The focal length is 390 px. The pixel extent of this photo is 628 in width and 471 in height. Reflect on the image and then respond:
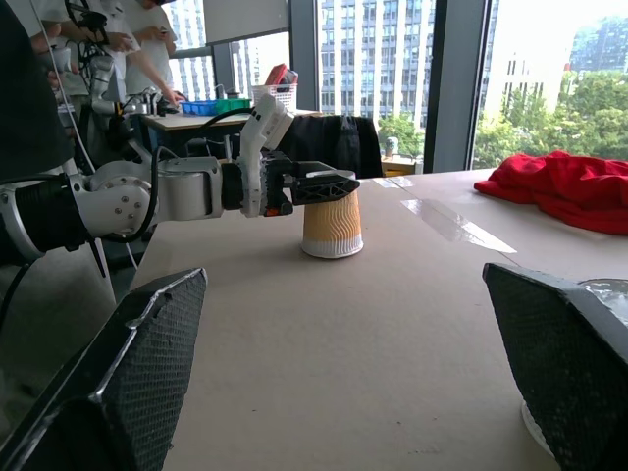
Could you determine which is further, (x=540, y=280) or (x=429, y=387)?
(x=429, y=387)

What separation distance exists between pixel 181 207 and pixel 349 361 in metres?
0.201

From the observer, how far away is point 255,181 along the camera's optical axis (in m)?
0.366

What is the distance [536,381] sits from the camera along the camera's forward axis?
0.256 ft

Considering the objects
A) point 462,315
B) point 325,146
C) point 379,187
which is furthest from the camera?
point 325,146

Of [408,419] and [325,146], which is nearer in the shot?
[408,419]

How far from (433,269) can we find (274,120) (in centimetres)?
21.4

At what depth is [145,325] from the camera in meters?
0.069

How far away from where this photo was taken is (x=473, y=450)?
8.11 inches

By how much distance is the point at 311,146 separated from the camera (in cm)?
106.1

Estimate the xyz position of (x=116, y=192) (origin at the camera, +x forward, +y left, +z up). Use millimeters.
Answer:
(327, 159, 34)

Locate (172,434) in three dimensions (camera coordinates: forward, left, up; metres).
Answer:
(0.077, 0.027, -0.040)

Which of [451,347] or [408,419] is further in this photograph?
[451,347]

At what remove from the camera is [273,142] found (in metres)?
0.368

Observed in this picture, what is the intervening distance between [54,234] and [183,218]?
0.103 m

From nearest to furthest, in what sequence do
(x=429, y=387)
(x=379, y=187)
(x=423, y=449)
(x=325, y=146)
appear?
(x=423, y=449), (x=429, y=387), (x=379, y=187), (x=325, y=146)

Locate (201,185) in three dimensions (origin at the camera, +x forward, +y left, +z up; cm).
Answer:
(35.8, 9.6, 4.3)

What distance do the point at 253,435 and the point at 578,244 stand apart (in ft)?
1.359

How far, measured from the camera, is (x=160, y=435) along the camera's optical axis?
7.1cm

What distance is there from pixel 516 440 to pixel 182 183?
307 mm

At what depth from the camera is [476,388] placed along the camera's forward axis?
0.808 ft

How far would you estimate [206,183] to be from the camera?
36.0 centimetres

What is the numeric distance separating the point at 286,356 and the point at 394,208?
33.9 centimetres
